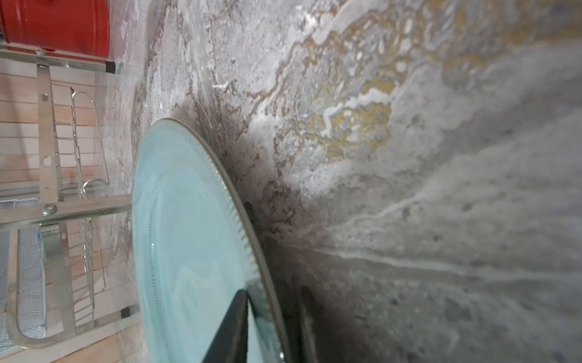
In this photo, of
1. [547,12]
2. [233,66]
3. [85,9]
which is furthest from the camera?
[85,9]

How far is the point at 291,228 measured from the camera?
0.100 metres

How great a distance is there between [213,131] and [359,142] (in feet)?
0.311

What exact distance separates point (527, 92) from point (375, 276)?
5.4cm

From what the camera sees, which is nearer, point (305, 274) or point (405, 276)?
point (405, 276)

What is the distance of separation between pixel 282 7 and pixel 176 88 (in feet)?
0.384

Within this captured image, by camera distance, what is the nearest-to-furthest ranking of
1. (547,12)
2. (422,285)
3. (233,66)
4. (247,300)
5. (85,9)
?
(547,12) < (422,285) < (247,300) < (233,66) < (85,9)

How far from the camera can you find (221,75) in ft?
0.415

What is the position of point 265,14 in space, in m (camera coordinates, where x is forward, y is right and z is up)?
(0.097, -0.011, 0.066)

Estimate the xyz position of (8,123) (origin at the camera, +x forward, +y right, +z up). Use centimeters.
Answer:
(52.8, -68.4, 13.3)

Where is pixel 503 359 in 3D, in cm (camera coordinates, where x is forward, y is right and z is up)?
(5.9, 4.5, -3.5)

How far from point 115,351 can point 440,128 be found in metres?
0.957

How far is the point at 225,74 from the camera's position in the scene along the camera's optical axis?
0.408 feet

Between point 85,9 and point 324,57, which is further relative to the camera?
point 85,9

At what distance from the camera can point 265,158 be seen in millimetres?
107

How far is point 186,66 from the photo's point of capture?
156mm

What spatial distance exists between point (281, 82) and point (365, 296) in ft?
0.251

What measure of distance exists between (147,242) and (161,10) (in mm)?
179

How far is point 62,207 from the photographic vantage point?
0.642 ft

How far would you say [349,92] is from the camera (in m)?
0.075

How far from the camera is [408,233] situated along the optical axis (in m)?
0.069

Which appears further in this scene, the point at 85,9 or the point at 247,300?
the point at 85,9

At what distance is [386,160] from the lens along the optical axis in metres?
0.070
